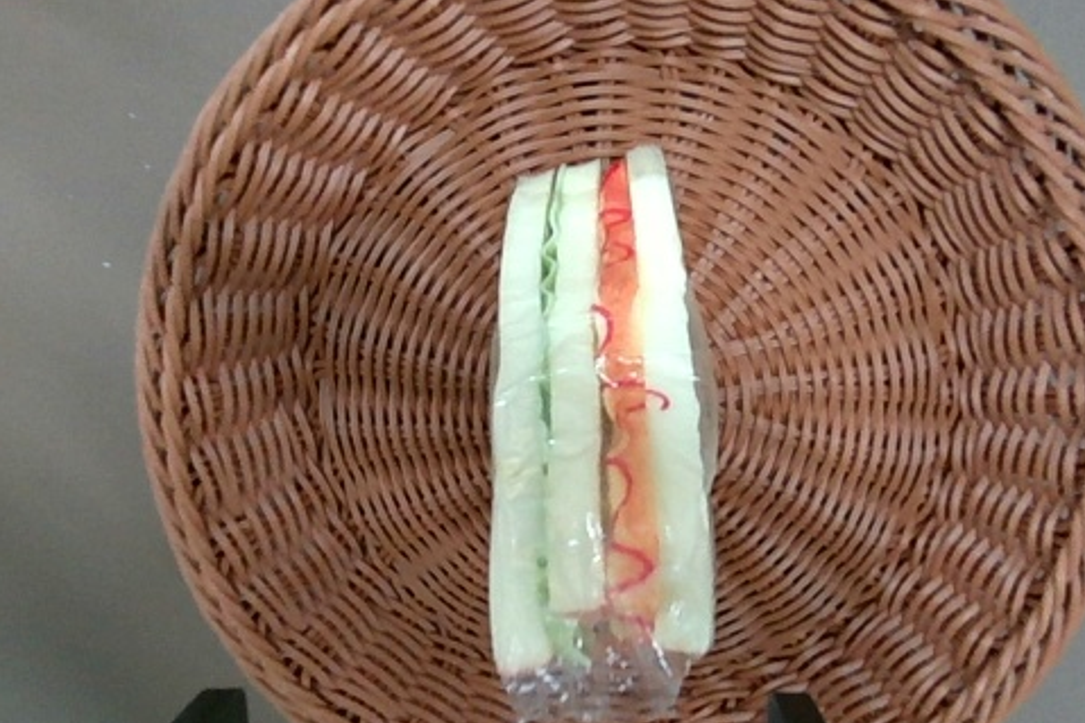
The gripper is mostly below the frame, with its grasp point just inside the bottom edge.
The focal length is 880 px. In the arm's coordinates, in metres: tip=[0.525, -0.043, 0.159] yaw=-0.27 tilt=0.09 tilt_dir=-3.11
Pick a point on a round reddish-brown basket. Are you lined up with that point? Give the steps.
Round reddish-brown basket: at (913, 243)
Where the gripper would land: (531, 646)
Offset right in the image ~ 0.107 m
Offset up in the image ~ 0.085 m
Image right, in the arm's axes = (cos(yaw), sin(yaw)) = (cos(-0.27), sin(-0.27)) = (0.964, -0.267)
Image up, in the arm's axes = (-sin(yaw), cos(yaw)) = (0.267, 0.964)
Move = offset right * image right + offset up * image up = 0.107 * (0.964, -0.267) + 0.085 * (0.267, 0.964) = (0.126, 0.053) m
New position = tip + move = (0.525, -0.043) + (0.126, 0.053) = (0.651, 0.010) m
Distance to move = sqrt(0.126**2 + 0.053**2) = 0.137 m
Lined up (within 0.02 m)? 0.137 >= 0.02, so no
